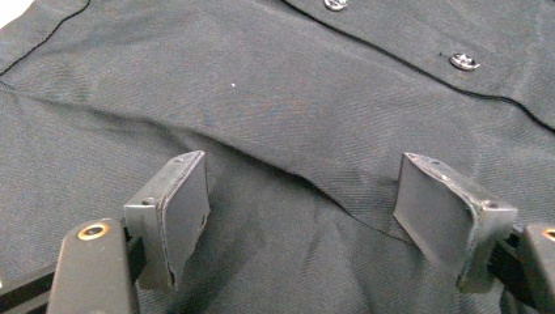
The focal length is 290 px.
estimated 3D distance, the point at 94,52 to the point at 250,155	10.3 centimetres
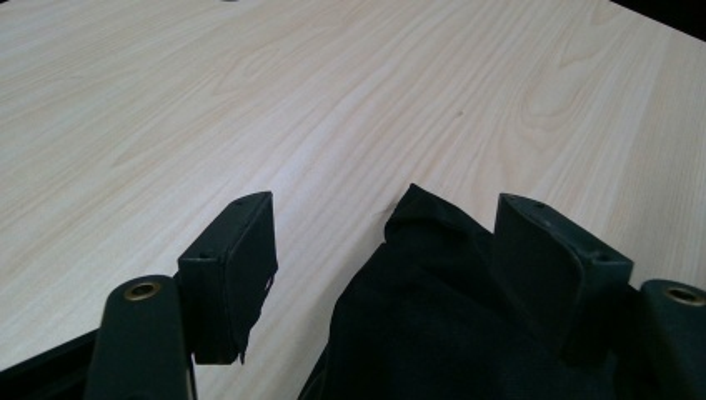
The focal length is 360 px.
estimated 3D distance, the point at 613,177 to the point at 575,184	3.1 centimetres
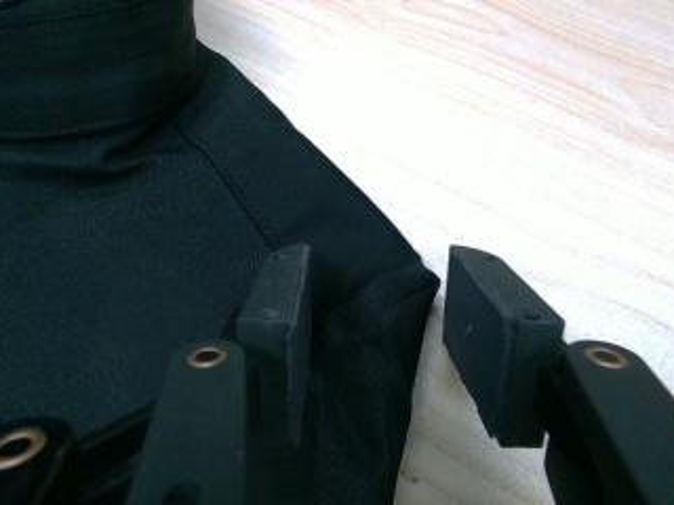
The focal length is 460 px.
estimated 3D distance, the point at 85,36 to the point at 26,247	4.6 centimetres
